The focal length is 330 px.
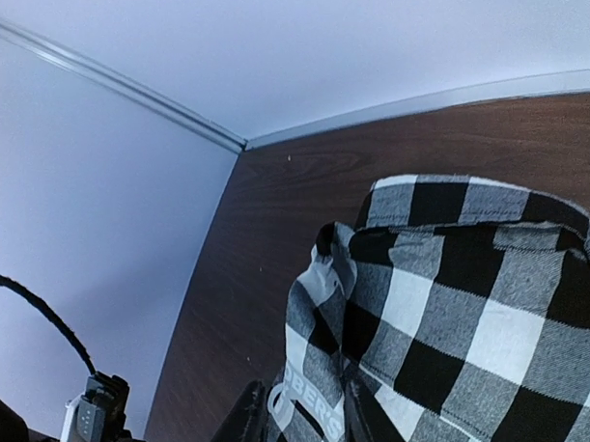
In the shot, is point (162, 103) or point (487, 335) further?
point (162, 103)

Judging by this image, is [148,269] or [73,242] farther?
[148,269]

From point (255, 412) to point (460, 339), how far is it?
0.476 ft

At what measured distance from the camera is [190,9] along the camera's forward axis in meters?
0.295

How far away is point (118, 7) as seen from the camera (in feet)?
1.027

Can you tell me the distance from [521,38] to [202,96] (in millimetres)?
476

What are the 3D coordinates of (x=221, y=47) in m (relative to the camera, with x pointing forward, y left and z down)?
(0.355, 0.090, -0.211)

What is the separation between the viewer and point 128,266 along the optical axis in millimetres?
559

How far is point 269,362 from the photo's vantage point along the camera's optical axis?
12.61 inches

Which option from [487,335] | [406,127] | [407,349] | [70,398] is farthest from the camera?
[70,398]

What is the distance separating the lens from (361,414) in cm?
7.0

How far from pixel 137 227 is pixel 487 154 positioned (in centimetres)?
56.8

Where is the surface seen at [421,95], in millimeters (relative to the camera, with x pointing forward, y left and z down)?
(305, -131, -131)

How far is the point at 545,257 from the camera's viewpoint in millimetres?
136

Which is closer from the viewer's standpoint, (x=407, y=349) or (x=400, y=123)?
(x=407, y=349)

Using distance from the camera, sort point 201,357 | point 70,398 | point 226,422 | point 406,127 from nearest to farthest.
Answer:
point 226,422
point 406,127
point 201,357
point 70,398

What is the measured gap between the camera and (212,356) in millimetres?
419

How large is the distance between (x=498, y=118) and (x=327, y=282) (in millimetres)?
183

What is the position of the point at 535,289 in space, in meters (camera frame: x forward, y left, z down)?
(0.138, -0.127, 0.036)

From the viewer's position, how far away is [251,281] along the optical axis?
40.8 centimetres

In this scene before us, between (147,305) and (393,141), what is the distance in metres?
0.530

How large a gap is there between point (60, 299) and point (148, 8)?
51.0 centimetres

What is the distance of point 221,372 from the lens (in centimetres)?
38.4
